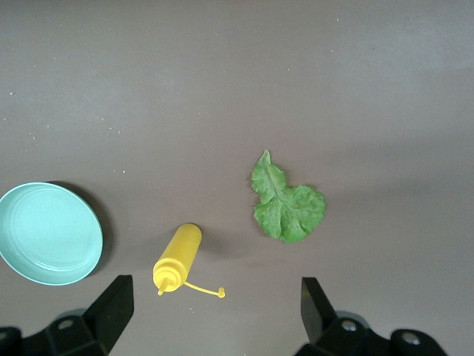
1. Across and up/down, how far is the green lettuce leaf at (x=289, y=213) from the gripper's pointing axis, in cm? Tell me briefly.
Go 10.2 centimetres right and 3.9 centimetres down.
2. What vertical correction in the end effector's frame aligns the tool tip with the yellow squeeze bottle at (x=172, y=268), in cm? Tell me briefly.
Shift 8.5 centimetres down.
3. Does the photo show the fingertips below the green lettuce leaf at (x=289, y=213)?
Yes.
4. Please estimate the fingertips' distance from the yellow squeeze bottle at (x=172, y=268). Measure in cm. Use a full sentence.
The fingertips are 24.1 centimetres from the yellow squeeze bottle at (x=172, y=268).
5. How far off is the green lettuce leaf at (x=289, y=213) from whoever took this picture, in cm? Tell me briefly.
Maybe 50.2 centimetres.
